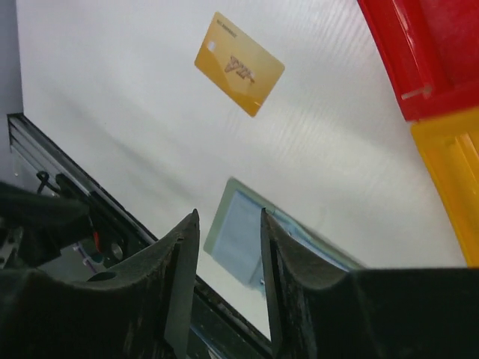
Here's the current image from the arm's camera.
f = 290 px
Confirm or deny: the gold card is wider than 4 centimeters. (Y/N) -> Y
